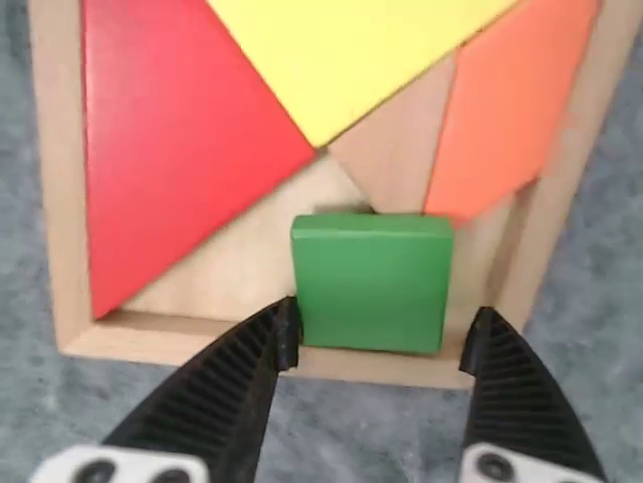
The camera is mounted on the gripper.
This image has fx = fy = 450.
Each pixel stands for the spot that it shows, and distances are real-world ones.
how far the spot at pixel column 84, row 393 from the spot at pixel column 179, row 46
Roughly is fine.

10 centimeters

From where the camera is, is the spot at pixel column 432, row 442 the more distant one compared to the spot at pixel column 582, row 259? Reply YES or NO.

YES

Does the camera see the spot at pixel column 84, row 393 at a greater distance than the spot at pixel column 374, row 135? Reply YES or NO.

YES

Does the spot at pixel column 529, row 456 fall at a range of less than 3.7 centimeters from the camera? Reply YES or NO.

NO

